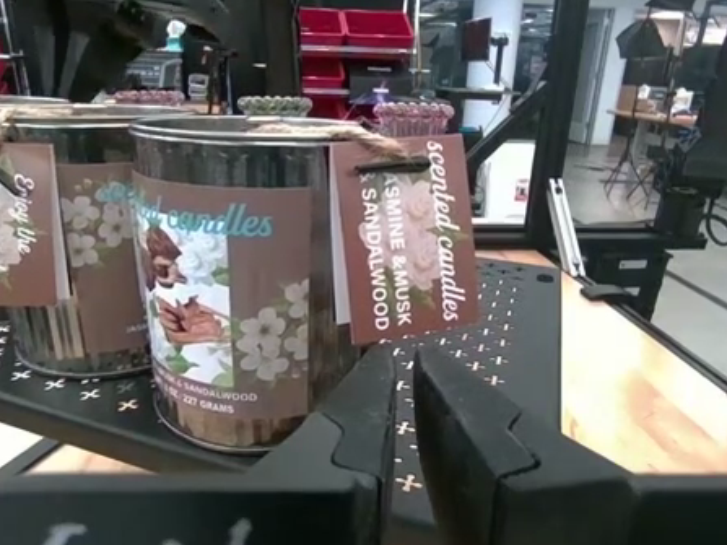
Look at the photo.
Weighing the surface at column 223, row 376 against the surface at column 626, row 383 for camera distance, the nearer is the surface at column 223, row 376.
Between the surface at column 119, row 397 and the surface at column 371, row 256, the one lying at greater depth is the surface at column 119, row 397.
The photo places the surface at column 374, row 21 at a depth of 418 centimetres.
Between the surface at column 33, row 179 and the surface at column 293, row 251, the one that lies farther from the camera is the surface at column 33, row 179.
